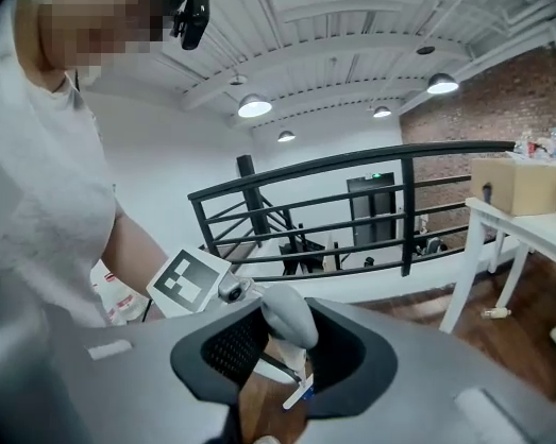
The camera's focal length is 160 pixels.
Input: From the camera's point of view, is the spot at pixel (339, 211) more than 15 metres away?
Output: No.
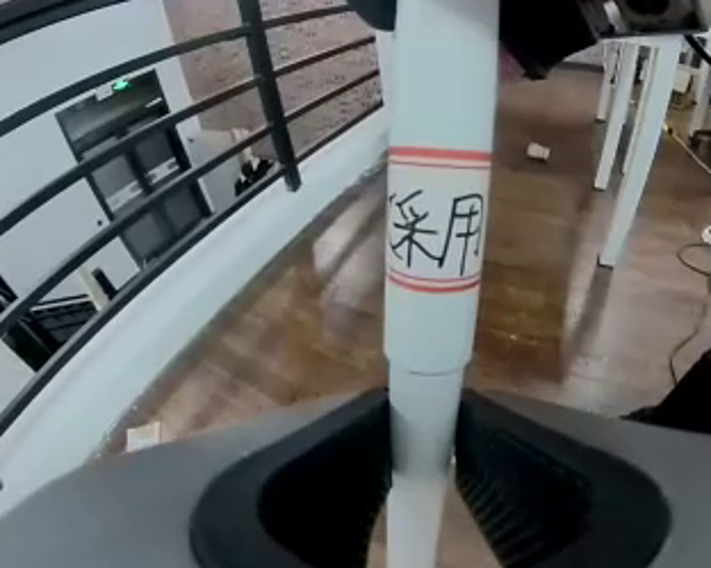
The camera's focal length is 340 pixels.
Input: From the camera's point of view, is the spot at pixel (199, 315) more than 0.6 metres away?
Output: Yes.
